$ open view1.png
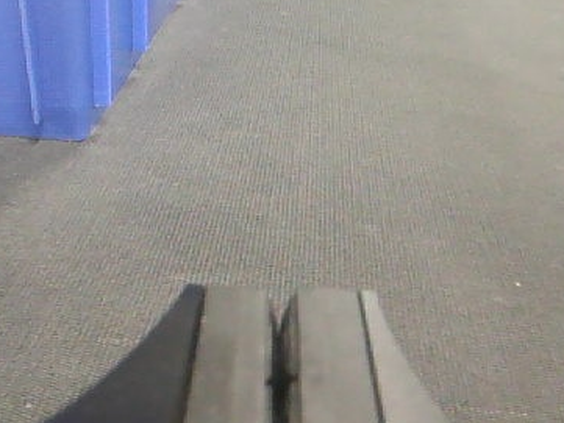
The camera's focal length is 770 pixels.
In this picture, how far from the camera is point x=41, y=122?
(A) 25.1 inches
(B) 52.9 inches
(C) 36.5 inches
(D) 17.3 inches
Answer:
D
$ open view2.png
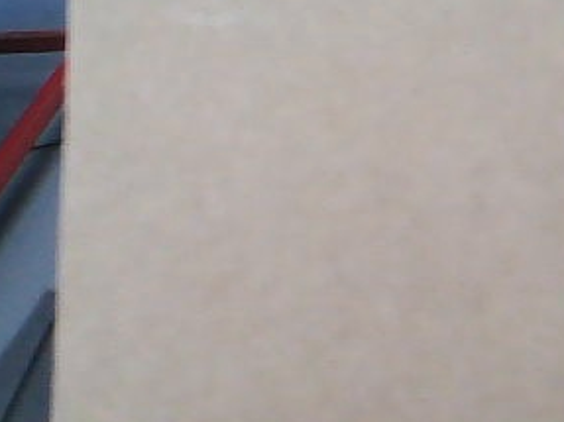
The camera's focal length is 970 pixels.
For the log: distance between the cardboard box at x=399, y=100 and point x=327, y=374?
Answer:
0.8 inches
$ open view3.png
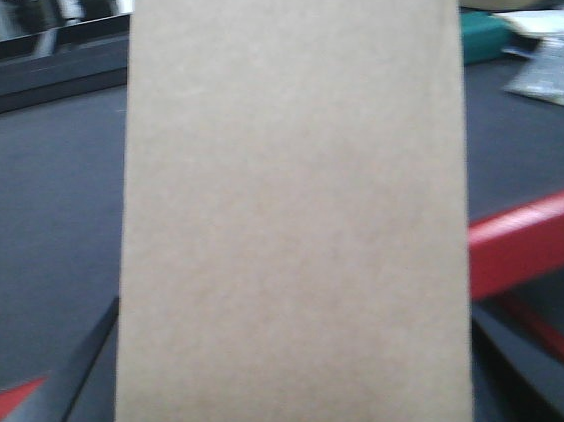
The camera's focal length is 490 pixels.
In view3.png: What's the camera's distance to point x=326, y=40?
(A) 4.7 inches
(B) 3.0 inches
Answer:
B
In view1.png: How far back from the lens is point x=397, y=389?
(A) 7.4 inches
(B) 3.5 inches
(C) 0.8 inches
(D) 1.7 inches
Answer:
B
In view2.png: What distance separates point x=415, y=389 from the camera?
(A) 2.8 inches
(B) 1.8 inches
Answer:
A
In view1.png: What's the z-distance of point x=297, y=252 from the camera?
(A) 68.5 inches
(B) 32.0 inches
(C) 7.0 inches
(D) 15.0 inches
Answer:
D
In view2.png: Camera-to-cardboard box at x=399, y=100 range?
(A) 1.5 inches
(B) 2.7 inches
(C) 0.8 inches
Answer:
B
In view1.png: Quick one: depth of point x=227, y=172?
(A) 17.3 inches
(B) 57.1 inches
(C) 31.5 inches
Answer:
A
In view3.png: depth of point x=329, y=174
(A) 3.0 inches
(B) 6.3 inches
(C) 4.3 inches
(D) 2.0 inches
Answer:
A
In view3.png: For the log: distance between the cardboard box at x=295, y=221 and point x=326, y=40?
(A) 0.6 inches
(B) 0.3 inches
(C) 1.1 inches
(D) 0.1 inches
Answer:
C
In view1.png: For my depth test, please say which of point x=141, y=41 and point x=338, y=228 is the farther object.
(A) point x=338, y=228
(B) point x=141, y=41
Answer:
B
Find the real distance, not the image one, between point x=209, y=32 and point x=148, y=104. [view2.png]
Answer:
0.3 inches
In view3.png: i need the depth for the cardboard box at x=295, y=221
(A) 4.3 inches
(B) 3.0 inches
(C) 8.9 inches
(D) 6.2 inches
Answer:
B
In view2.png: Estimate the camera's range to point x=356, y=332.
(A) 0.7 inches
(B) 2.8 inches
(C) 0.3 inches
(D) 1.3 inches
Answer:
B
